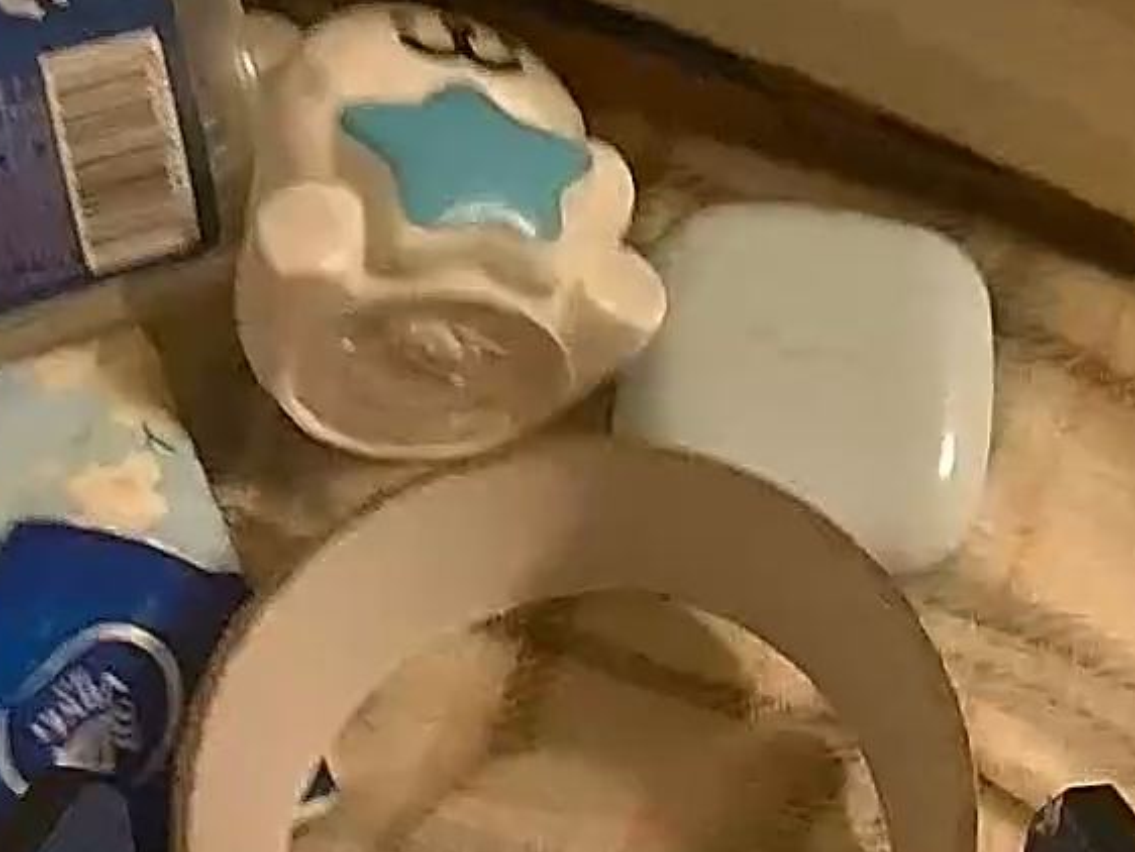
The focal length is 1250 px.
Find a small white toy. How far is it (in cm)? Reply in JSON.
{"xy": [443, 281], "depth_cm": 13.6}
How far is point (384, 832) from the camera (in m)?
0.142
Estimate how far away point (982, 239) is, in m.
0.171
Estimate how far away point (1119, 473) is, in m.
0.161
